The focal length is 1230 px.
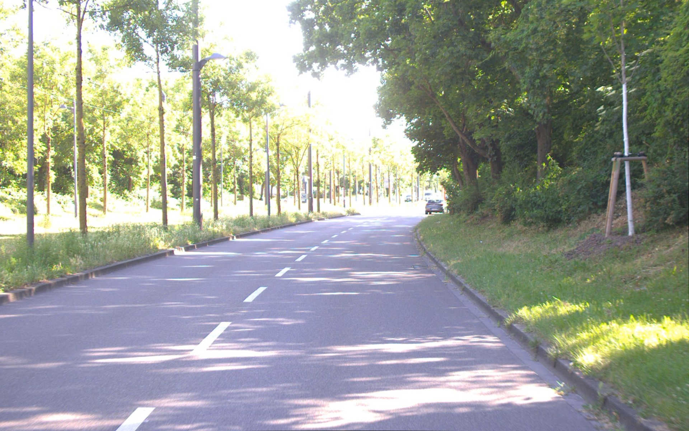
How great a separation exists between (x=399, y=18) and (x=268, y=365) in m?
25.5

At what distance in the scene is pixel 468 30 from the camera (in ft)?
92.2

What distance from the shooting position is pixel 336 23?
40.5m

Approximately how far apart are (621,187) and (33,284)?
36.3 feet

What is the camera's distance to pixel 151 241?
29.1 metres

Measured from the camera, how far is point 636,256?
57.8 feet

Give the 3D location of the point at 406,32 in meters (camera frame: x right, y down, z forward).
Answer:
(1.67, -4.62, 32.11)

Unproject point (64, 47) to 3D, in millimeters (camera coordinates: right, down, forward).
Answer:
(-13225, -7690, 58425)

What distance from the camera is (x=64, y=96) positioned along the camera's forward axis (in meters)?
56.5

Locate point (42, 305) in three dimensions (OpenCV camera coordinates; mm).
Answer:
(-4126, 1295, 16949)

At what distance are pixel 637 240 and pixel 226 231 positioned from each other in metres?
25.7

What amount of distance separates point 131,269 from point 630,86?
34.9 ft

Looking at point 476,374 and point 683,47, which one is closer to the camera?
point 476,374

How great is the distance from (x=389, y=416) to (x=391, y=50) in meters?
27.5

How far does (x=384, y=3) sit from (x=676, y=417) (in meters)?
30.9

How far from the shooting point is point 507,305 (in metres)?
15.7

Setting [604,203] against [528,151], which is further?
[528,151]

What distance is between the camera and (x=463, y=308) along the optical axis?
1706cm

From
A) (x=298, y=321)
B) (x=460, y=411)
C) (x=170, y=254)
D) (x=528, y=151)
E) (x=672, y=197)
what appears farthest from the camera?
(x=528, y=151)

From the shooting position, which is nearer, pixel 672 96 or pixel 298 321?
pixel 298 321

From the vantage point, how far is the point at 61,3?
88.3ft

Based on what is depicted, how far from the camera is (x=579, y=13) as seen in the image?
23.0m

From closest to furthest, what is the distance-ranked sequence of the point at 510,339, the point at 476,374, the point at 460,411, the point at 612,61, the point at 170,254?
the point at 460,411, the point at 476,374, the point at 510,339, the point at 612,61, the point at 170,254
